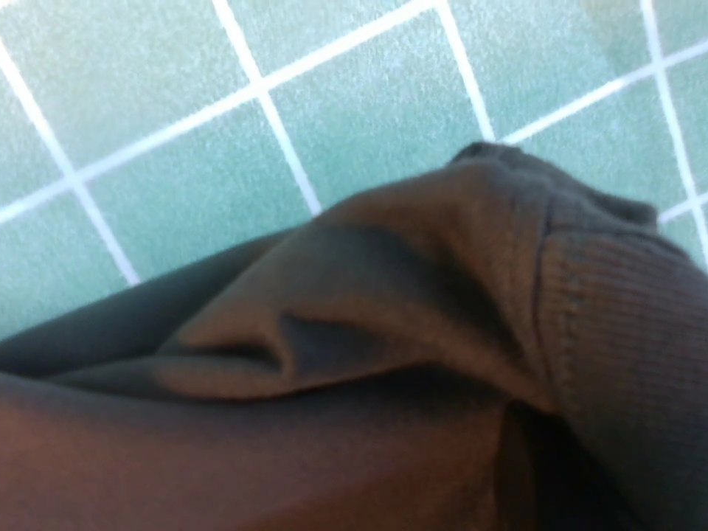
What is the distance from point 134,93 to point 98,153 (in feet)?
0.051

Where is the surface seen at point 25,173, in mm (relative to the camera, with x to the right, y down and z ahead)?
(-73, -20, 146)

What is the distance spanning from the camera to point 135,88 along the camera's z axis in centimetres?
14.8

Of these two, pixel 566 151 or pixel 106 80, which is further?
pixel 566 151

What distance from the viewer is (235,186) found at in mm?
159

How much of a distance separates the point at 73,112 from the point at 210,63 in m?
0.032

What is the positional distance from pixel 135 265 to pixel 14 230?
27 mm

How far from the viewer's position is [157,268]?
15.9 cm

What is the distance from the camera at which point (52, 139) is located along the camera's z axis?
146mm

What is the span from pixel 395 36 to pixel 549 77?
0.041 m

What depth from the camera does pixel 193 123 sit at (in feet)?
0.501

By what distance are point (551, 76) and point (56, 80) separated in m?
0.117

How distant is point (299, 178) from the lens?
16.2 cm

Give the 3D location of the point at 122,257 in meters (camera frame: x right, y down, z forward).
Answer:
(-0.055, -0.002, 0.155)

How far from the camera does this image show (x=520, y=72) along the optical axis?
16.9cm

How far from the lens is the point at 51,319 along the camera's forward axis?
154mm

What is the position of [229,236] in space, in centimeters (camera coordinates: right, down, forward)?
(-3.0, -0.7, 16.1)

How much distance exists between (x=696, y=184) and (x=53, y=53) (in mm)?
167

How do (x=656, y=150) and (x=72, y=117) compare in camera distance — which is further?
(x=656, y=150)

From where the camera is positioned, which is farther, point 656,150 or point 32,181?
point 656,150

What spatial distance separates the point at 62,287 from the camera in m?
0.153
